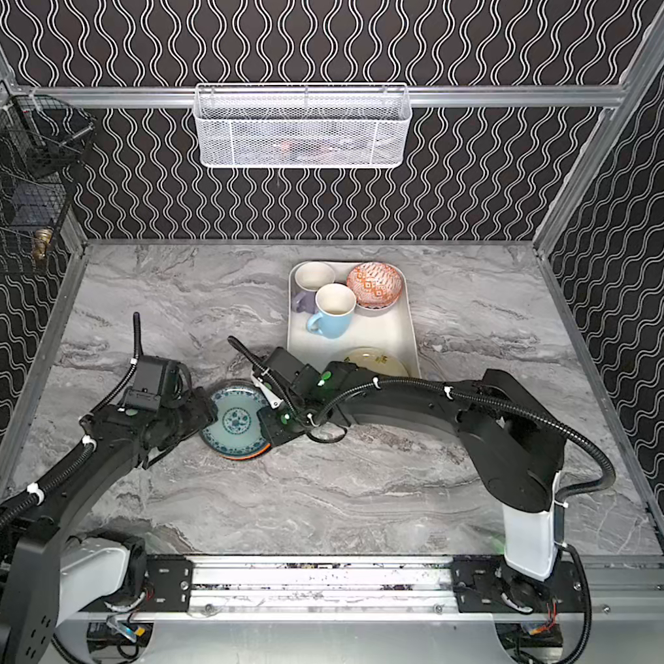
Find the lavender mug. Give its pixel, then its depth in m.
(310, 277), 1.078 m
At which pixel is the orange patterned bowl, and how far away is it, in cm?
(374, 284), 108.6 cm
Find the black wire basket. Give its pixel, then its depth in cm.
(1, 211), 94.8 cm
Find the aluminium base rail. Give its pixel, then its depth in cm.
(261, 591), 76.3 cm
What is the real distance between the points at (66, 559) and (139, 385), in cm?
22.5
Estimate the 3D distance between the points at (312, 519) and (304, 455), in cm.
10.9
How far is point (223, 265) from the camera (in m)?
1.176
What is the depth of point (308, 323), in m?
0.973
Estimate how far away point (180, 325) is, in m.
1.072
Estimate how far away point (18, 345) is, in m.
1.009
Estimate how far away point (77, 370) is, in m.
1.004
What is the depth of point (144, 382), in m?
0.696
